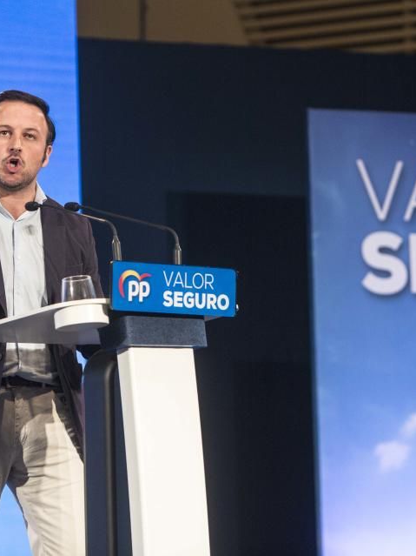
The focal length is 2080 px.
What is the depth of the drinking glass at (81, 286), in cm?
460.5
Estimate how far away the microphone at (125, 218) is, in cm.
483.4
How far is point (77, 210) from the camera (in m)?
4.725
